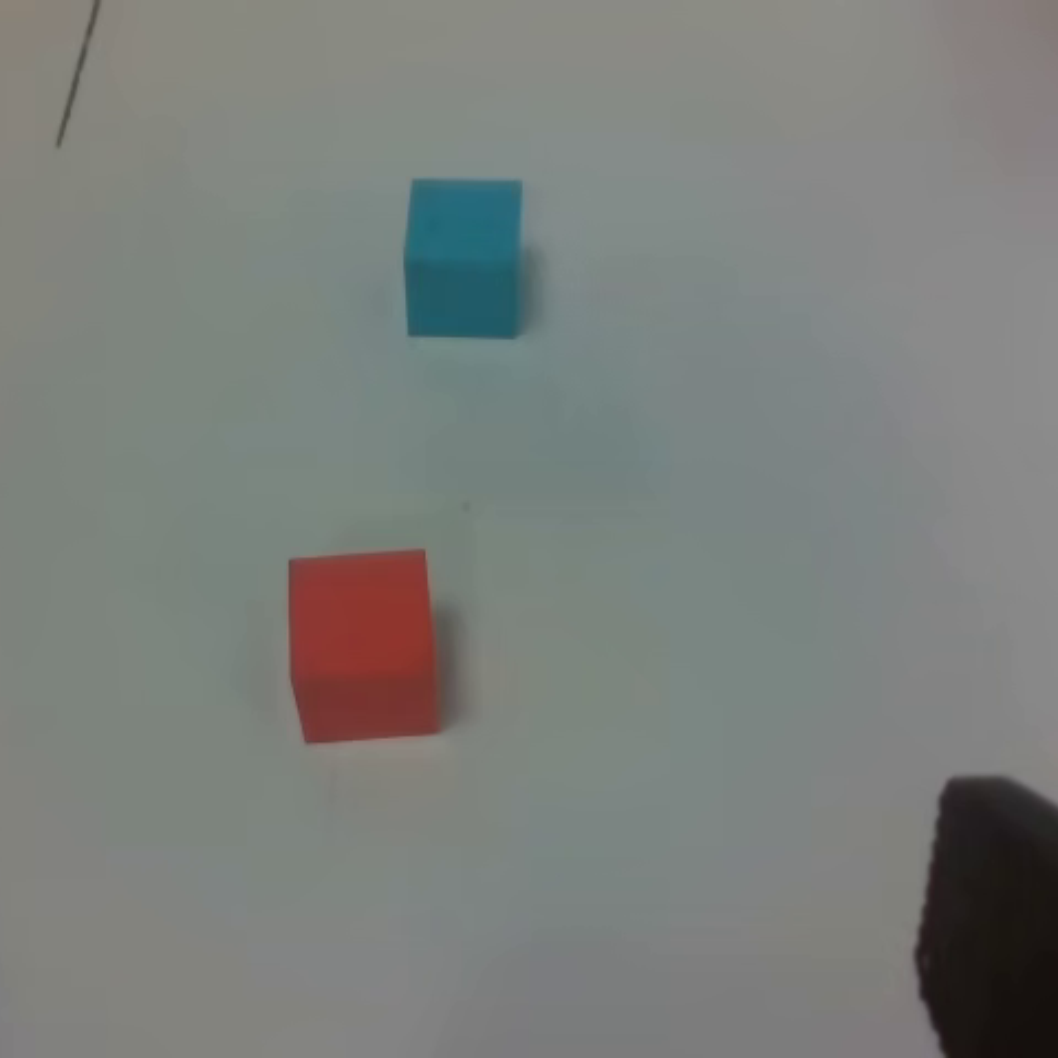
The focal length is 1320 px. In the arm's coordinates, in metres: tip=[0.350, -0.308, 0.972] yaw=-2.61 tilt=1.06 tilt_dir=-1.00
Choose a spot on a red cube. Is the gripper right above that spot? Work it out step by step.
Red cube: at (364, 642)
Spot straight below the gripper: below the image
Offset right in the image ≈ -0.022 m
Offset up in the image ≈ 0.153 m
Image right, in the arm's axes = (cos(yaw), sin(yaw)) = (cos(-2.61), sin(-2.61)) = (-0.862, -0.507)
Image up, in the arm's axes = (-sin(yaw), cos(yaw)) = (0.507, -0.862)
Move = offset right × image right + offset up × image up = -0.022 × (-0.862, -0.507) + 0.153 × (0.507, -0.862) = (0.097, -0.121) m
Target = tip + move = (0.350, -0.308) + (0.097, -0.121) = (0.447, -0.429) m
Distance to move = √(0.097² + (-0.121)²) = 0.155 m
Lined up (within 0.02 m)? 0.155 ≥ 0.02, so no
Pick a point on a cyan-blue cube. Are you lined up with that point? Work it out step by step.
Cyan-blue cube: at (463, 258)
Spot straight below the gripper: below the image
Offset right in the image ≈ 0.011 m
Offset up in the image ≈ 0.309 m
Image right, in the arm's axes = (cos(yaw), sin(yaw)) = (cos(-2.61), sin(-2.61)) = (-0.862, -0.507)
Image up, in the arm's axes = (-sin(yaw), cos(yaw)) = (0.507, -0.862)
Move = offset right × image right + offset up × image up = 0.011 × (-0.862, -0.507) + 0.309 × (0.507, -0.862) = (0.147, -0.272) m
Target = tip + move = (0.350, -0.308) + (0.147, -0.272) = (0.497, -0.580) m
Distance to move = √(0.147² + (-0.272)²) = 0.309 m
Lined up (within 0.02 m)? 0.309 ≥ 0.02, so no
